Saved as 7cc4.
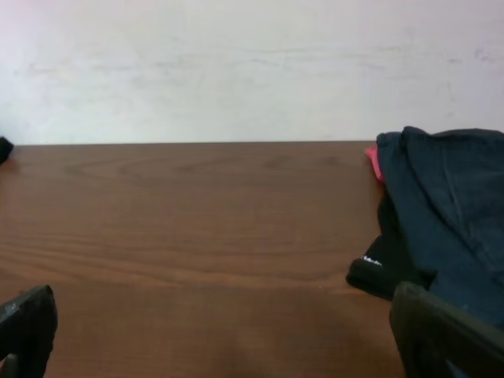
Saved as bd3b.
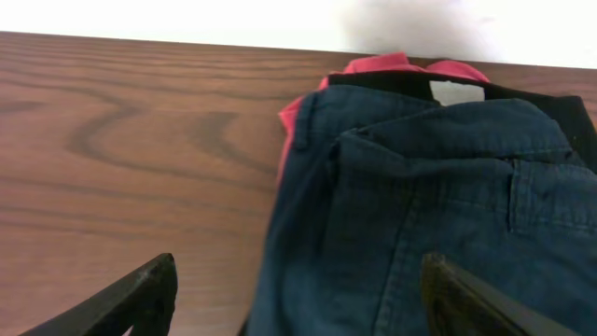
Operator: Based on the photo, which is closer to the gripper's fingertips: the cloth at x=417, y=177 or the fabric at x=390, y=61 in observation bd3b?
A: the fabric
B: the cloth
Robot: B
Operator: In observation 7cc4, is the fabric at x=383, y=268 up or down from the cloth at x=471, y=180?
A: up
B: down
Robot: B
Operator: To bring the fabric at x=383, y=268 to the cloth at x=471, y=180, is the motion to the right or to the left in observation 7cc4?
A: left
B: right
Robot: B
